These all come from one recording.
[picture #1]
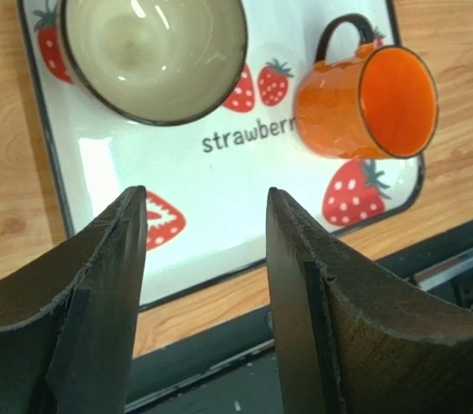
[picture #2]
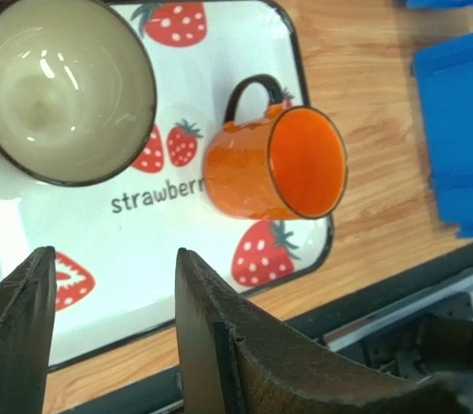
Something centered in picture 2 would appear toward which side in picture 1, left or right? Right.
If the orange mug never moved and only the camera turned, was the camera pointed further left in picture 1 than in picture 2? Yes.
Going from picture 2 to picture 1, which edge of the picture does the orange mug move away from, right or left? Left.
